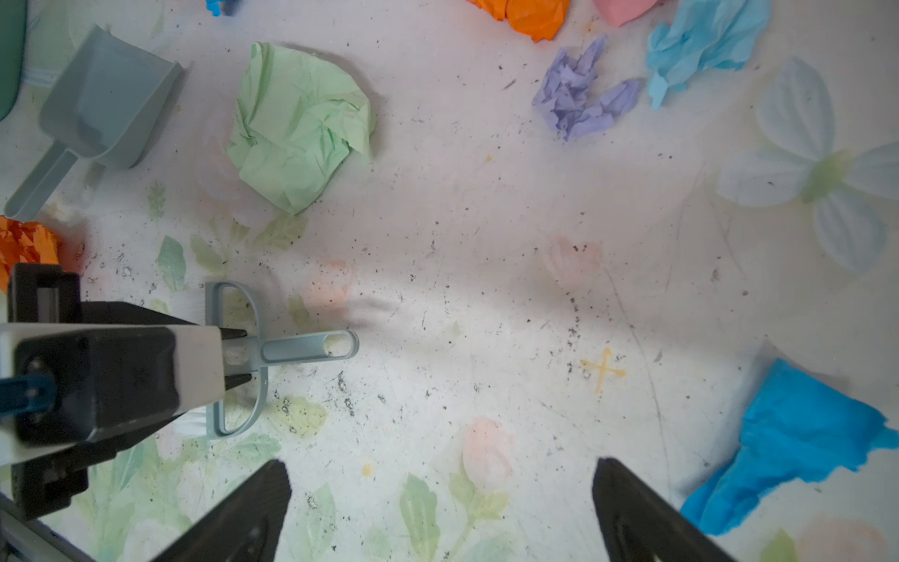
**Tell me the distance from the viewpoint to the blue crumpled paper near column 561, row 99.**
18.1 cm

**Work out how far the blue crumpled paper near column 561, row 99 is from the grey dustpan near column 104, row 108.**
43.7 cm

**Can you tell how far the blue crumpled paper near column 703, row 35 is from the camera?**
17.6 cm

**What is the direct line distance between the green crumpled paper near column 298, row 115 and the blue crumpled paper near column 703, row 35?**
26.2 cm

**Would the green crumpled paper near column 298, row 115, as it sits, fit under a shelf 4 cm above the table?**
yes

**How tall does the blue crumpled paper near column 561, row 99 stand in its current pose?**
3.3 cm

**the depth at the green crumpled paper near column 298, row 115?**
23.8 cm

